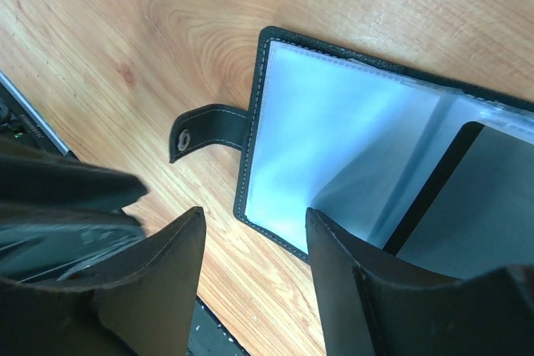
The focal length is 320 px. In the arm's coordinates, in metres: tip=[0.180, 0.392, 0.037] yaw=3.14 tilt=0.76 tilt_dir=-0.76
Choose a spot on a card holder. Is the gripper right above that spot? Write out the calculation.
Card holder: at (345, 130)
Where the gripper would land: (265, 201)
Offset right in the picture ≈ 0.039 m
Offset up in the picture ≈ 0.042 m
Picture right, in the arm's axes = (cos(yaw), sin(yaw)) = (cos(3.14), sin(3.14)) = (-1.000, 0.002)
Picture up, in the arm's axes = (-sin(yaw), cos(yaw)) = (-0.002, -1.000)
Move = offset right × picture right + offset up × picture up = 0.039 × (-1.000, 0.002) + 0.042 × (-0.002, -1.000) = (-0.039, -0.042) m
Target = tip + move = (0.180, 0.392) + (-0.039, -0.042) = (0.141, 0.350) m
Length of the move = √((-0.039)² + (-0.042)²) = 0.057 m
Lined up (within 0.02 m)? 0.057 ≥ 0.02, so no
